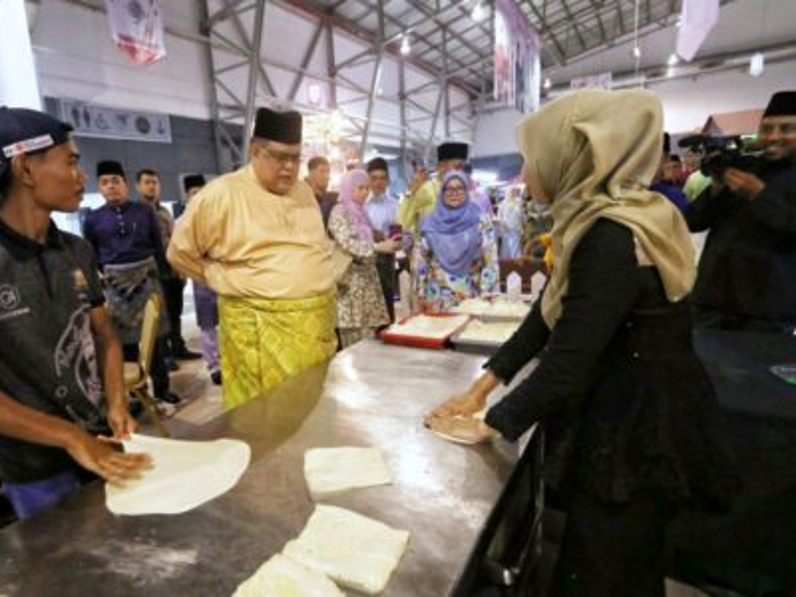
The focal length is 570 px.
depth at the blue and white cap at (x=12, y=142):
1.22 m
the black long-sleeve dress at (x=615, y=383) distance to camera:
1.16 m
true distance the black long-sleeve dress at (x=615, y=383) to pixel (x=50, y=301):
1.22 m
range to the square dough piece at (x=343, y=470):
1.15 m
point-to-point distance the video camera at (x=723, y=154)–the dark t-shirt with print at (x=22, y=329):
2.52 m
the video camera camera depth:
2.25 m
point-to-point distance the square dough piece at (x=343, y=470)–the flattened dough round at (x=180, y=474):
0.33 m
